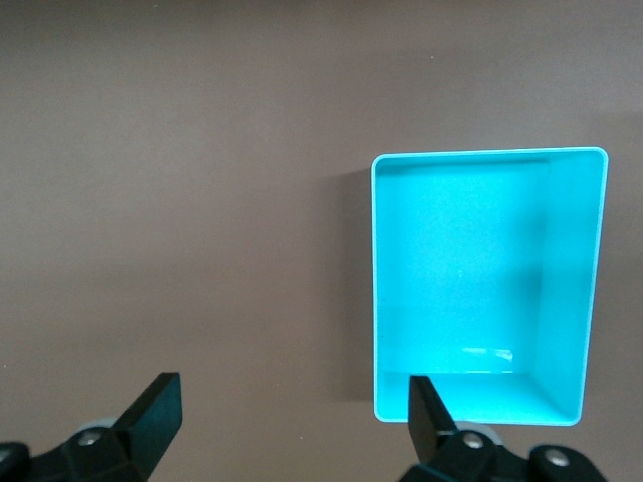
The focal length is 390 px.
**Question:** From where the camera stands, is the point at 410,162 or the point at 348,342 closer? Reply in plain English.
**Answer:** Going with the point at 410,162.

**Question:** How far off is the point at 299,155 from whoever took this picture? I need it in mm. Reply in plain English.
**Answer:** Roughly 520 mm.

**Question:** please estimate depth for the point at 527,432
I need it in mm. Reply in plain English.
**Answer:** Around 559 mm.

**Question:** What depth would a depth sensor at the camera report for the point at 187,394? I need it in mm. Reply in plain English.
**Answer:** Roughly 599 mm from the viewpoint.

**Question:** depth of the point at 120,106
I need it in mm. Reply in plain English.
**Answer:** Estimated at 530 mm.

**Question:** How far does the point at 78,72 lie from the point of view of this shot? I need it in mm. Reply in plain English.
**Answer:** Maybe 526 mm.

